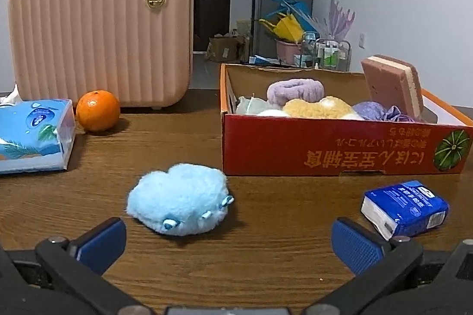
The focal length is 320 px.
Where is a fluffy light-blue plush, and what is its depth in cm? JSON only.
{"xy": [180, 201], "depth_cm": 24.3}
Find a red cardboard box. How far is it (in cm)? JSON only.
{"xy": [344, 148], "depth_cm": 32.8}
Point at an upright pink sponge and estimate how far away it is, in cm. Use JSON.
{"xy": [396, 85], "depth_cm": 37.2}
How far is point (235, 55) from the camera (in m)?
4.171
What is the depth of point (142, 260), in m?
0.228
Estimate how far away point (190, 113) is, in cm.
49.8
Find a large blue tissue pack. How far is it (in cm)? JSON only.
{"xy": [18, 137], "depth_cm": 30.2}
